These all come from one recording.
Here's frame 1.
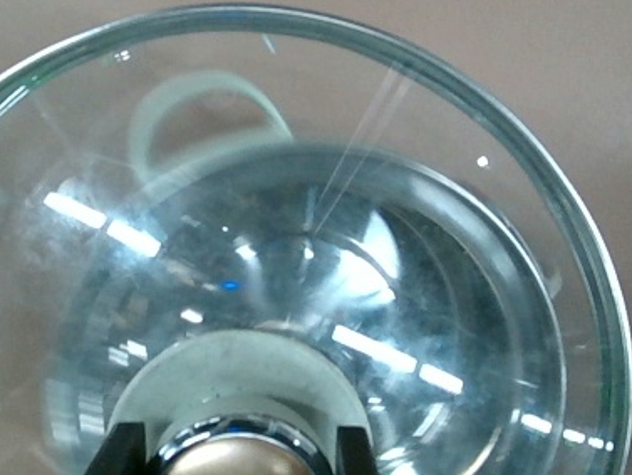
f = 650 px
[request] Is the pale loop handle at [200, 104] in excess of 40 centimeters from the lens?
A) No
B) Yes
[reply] A
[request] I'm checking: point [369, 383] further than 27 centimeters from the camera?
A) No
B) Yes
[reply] A
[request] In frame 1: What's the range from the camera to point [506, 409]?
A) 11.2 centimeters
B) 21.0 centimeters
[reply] B
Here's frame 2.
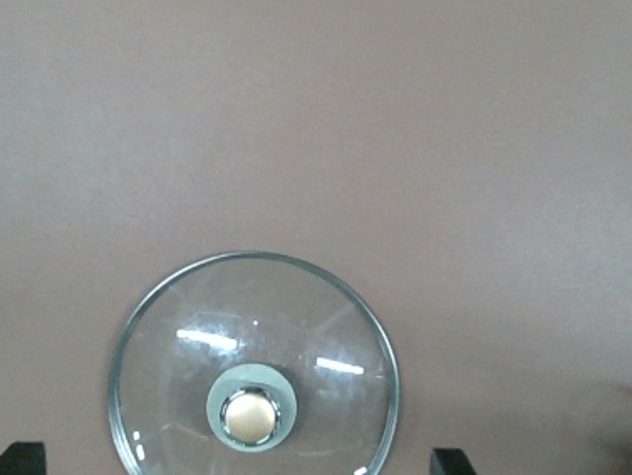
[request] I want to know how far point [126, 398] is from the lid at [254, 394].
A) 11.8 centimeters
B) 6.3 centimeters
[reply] A
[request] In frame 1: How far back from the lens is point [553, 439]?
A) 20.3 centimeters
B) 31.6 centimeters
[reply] A
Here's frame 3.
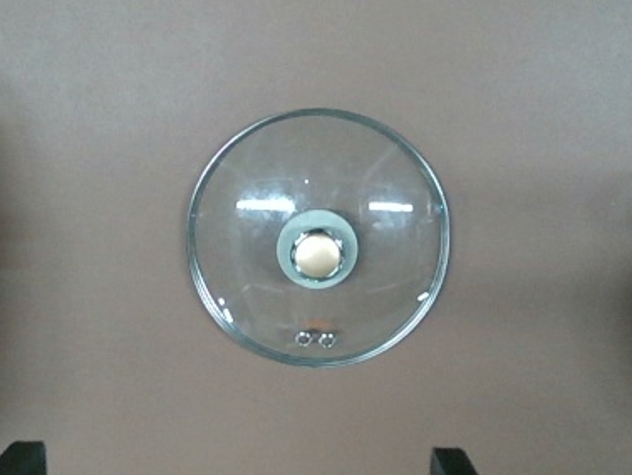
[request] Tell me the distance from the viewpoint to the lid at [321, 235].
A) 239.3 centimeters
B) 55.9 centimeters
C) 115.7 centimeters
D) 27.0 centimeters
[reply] B
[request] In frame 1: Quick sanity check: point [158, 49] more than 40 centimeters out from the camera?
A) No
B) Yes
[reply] A
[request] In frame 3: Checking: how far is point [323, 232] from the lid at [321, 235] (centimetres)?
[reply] 0.7 centimeters.
